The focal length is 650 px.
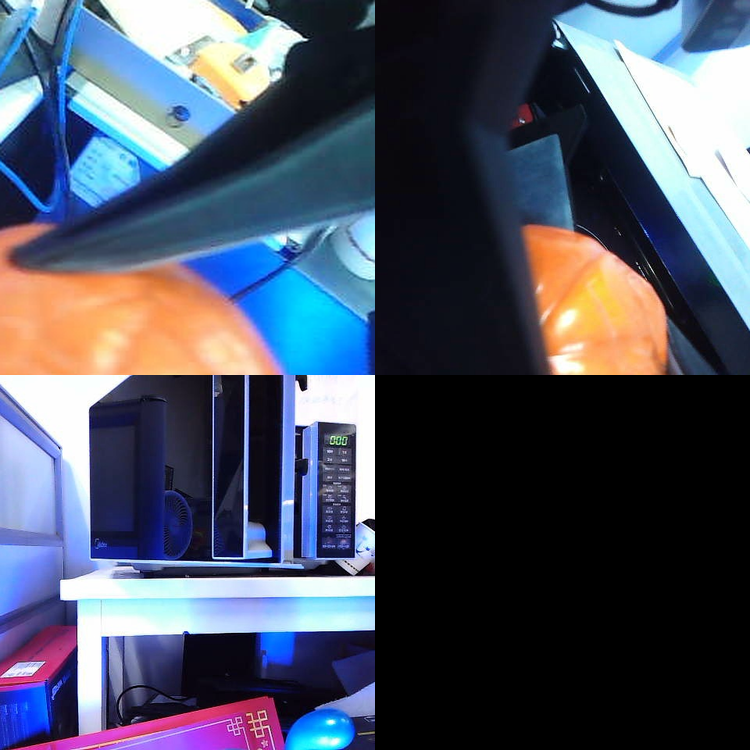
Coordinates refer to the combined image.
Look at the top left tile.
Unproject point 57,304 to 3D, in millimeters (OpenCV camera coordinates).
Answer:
(-17, 15, 83)

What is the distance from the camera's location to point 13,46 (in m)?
0.495

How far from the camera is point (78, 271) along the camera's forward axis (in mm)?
90

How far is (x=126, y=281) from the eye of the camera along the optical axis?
0.294 ft

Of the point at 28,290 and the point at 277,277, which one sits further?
the point at 277,277

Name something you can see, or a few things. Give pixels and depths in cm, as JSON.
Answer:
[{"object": "orange", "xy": [41, 367], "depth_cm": 7.7}]

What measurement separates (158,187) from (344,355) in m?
0.660

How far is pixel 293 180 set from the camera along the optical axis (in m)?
0.101

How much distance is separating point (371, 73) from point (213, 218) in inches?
2.03

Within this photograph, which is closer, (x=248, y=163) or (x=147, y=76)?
(x=248, y=163)

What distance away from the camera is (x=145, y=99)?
0.655 m

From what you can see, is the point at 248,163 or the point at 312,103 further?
the point at 312,103

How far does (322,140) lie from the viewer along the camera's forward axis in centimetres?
10.2

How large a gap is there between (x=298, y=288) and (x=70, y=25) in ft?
1.159

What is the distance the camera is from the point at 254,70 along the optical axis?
711mm

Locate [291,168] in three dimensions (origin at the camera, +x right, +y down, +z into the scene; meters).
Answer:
(0.016, -0.003, 0.101)

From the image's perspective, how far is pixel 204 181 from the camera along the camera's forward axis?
10.1 cm
